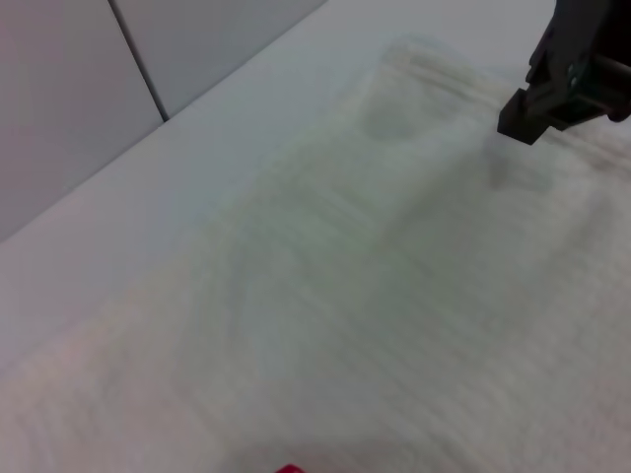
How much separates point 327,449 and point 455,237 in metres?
0.12

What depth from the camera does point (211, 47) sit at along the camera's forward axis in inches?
15.92

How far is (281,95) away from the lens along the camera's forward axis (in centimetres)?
40.5

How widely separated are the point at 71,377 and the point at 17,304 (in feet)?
0.22

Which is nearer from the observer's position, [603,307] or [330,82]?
[603,307]

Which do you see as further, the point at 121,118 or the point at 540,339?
the point at 121,118

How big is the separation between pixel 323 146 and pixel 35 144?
0.17m

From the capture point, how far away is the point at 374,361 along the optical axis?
0.28 metres

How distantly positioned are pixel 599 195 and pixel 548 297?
0.223ft

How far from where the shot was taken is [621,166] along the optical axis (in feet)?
1.04

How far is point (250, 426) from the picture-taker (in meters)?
0.27

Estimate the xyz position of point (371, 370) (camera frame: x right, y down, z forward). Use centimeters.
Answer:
(2.8, 5.9, 27.3)

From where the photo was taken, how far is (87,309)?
0.33m

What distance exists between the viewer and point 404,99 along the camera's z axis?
37.9cm

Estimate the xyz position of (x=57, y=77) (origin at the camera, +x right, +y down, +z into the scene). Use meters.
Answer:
(-0.141, -0.091, 0.342)

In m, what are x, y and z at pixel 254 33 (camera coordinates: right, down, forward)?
(-0.038, -0.145, 0.425)

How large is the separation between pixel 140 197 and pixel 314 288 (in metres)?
0.14

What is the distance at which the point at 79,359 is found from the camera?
1.004 ft

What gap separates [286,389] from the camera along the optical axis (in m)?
0.28

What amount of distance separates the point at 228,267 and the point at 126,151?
131 mm
